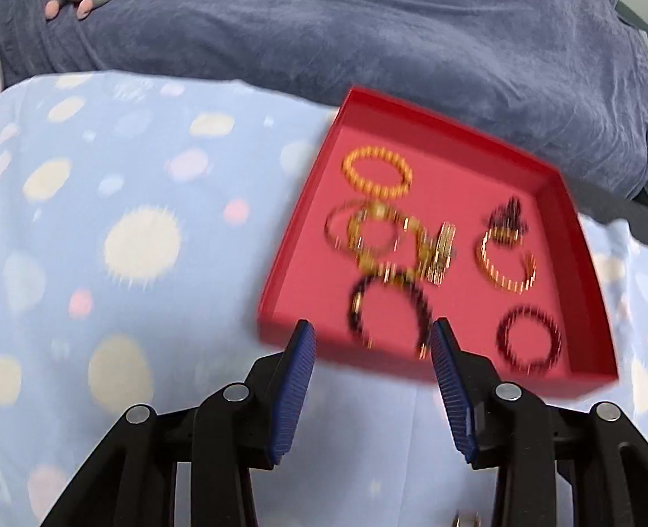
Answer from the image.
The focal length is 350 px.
In this image, the depth of the spot at pixel (246, 332) is roughly 0.20 m.
Looking through the camera, the spot at pixel (99, 330) is about 0.18 m away.
Comparing the spot at pixel (374, 429) with the dotted blue cloth @ (91, 232), the nearer to the camera is the spot at pixel (374, 429).
The scene depth at the spot at pixel (525, 87) is 0.72 m.
The camera sees the spot at pixel (94, 215) at a depth of 0.23 m.
The spot at pixel (277, 34) is at a depth of 0.63 m.
A string stretched from the spot at pixel (374, 429) to the spot at pixel (94, 215) would measure 0.25 m.
